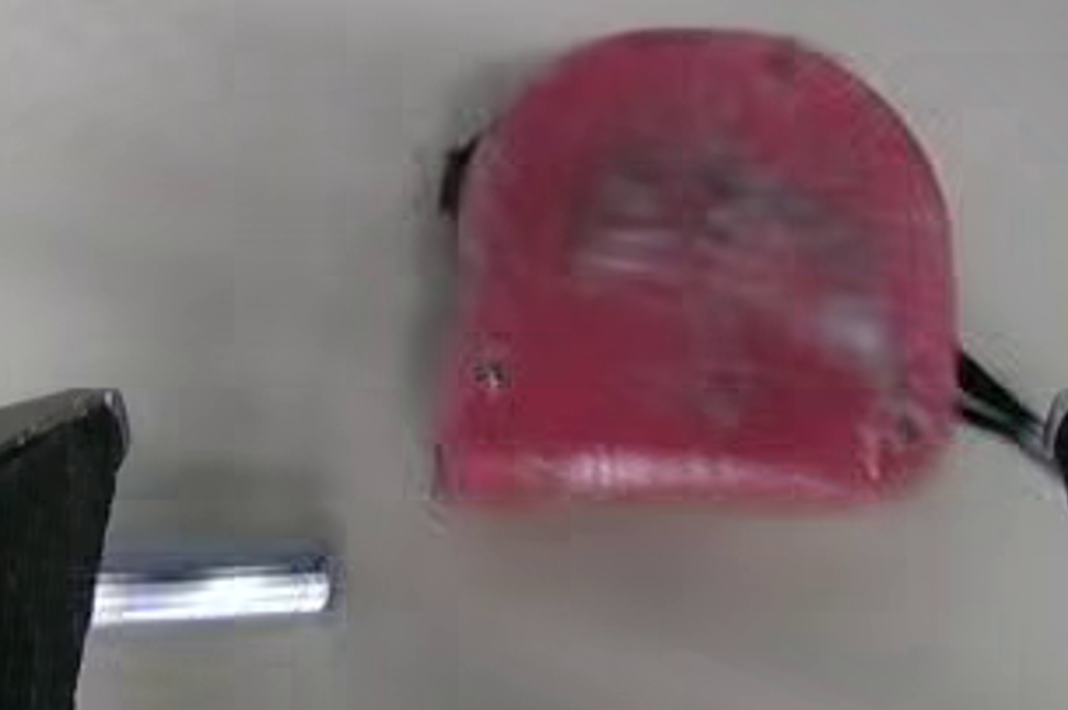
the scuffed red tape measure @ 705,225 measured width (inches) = 2.1
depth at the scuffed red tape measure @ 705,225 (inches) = 5.8
